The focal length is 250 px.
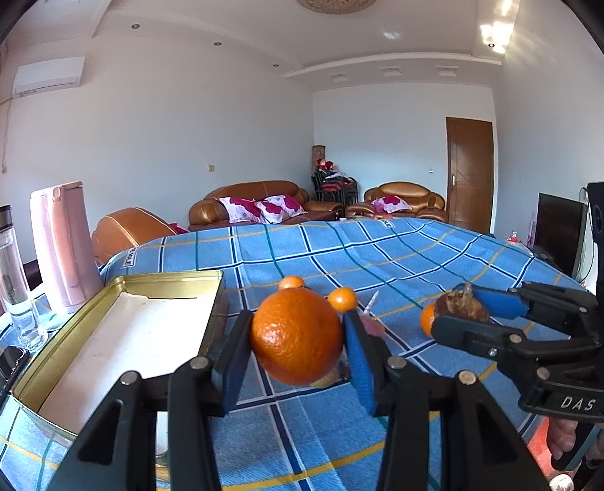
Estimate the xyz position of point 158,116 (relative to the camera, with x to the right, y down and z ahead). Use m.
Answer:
(-1.552, -1.429, 2.054)

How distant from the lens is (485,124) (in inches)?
115.69

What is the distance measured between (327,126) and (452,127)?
7.928 ft

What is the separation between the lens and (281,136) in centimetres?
379.7

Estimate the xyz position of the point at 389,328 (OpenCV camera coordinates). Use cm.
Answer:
(10.9, 10.2, 27.7)

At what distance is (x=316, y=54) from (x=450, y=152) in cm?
272.1

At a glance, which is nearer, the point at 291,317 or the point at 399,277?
the point at 291,317

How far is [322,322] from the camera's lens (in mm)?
101

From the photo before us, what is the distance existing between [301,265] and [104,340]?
368 millimetres

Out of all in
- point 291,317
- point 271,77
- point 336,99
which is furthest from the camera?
point 336,99

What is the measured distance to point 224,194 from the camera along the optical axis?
281.0 centimetres

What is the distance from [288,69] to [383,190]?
2.63 m

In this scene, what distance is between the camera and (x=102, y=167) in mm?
1665

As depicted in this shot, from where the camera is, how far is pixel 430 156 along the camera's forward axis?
11.888ft

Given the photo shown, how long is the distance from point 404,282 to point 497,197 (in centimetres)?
436.7

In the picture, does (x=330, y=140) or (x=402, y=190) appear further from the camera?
(x=330, y=140)

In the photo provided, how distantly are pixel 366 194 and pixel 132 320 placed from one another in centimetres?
406.0

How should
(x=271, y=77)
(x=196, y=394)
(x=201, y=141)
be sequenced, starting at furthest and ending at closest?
(x=271, y=77) > (x=201, y=141) > (x=196, y=394)

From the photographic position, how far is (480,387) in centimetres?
5.4

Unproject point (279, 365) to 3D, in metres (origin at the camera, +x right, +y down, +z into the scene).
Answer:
(-0.009, 0.049, 0.091)

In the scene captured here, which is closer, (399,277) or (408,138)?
(399,277)

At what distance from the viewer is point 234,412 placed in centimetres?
16.4

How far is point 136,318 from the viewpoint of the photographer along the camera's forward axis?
0.920 feet
